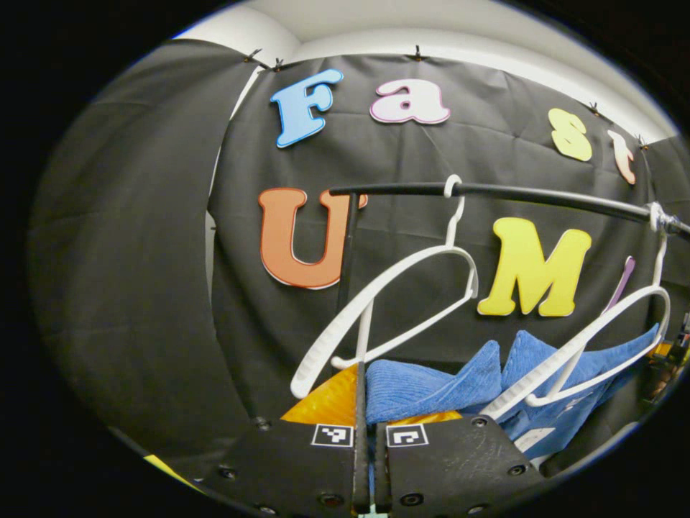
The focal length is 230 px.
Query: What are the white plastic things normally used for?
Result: Hanging up clothes
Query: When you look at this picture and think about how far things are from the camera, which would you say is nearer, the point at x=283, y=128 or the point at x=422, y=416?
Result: It looks like the point at x=422, y=416 is nearer.
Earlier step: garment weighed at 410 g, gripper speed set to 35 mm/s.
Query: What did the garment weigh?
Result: The garment weighed 410 g.
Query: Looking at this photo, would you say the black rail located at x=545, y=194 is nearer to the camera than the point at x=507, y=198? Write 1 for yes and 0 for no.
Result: 1
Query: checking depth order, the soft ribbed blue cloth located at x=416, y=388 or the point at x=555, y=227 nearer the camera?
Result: Going with the soft ribbed blue cloth located at x=416, y=388.
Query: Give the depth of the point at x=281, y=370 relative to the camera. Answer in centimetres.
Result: It's about 64.4 centimeters away.
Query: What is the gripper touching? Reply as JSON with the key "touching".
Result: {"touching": "blue cloth"}
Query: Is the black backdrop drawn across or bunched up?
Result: Drawn across
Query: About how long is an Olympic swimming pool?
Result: 50 metres
